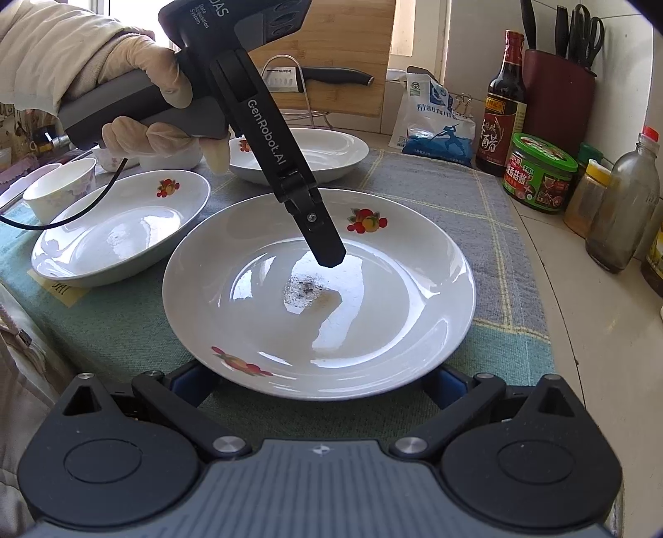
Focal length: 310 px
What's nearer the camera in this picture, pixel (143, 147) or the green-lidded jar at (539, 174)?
pixel (143, 147)
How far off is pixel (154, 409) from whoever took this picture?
2.7 inches
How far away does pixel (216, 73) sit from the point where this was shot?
4.3 inches
